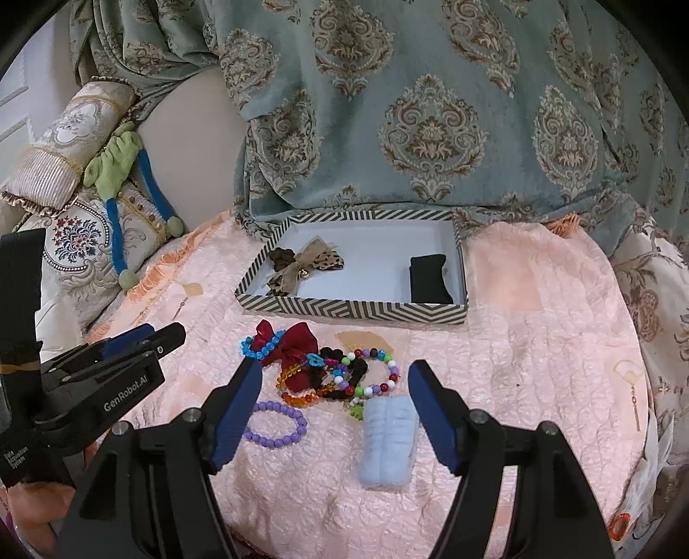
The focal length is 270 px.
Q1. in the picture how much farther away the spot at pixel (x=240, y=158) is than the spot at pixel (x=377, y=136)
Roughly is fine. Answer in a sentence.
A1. Depth difference is 4 inches.

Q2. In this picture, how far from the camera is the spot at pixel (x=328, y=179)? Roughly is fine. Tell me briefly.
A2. About 20 inches.

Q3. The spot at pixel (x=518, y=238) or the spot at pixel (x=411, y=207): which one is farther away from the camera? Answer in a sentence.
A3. The spot at pixel (x=411, y=207) is deeper.

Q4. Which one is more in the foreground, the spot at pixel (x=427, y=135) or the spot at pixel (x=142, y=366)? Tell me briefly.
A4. Looks like the spot at pixel (x=142, y=366).

